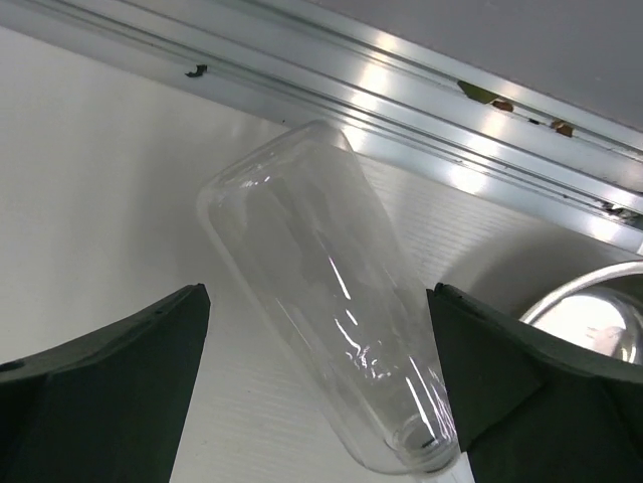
In the gripper's forward direction, the gap from the tips to the metal rail seen at (402, 91) measures 10.0 cm.
Compared with the fingertips, the metal rail seen at (402, 91) sits off to the side by 4.1 cm to the right.
